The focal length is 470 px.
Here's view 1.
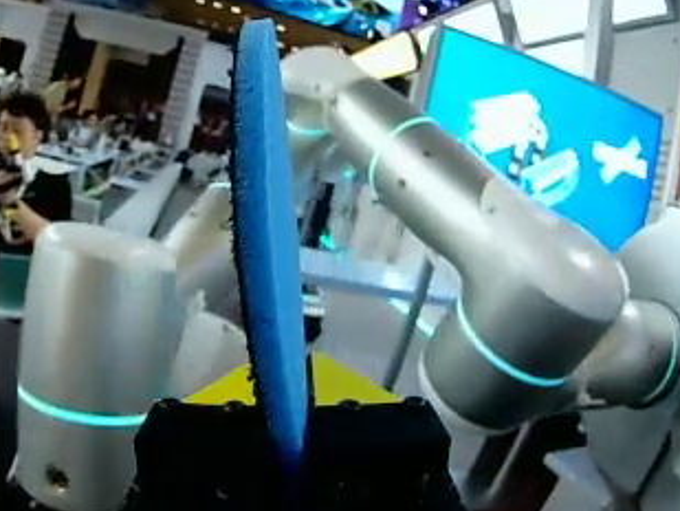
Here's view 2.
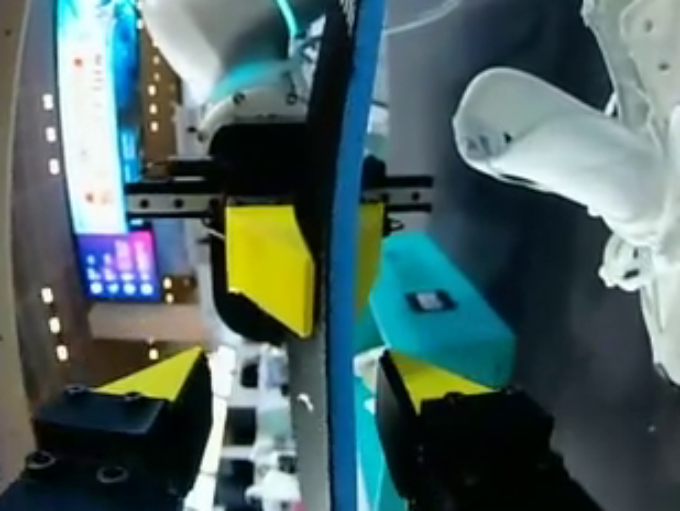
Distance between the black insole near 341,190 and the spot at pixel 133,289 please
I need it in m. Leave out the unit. 7.87
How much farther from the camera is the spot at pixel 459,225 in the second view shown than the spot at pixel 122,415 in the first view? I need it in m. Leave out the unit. 0.39
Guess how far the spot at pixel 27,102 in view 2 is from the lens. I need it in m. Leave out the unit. 5.06
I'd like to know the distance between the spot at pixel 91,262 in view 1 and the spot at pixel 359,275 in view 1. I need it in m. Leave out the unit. 2.22
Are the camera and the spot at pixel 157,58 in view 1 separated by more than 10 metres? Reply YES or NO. NO
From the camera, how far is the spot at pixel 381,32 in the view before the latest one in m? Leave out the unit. 6.19
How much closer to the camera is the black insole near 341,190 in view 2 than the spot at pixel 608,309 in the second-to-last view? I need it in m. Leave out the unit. 0.23
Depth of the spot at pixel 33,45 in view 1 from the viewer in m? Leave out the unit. 5.34
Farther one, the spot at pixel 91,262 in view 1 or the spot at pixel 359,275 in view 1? spot at pixel 359,275 in view 1
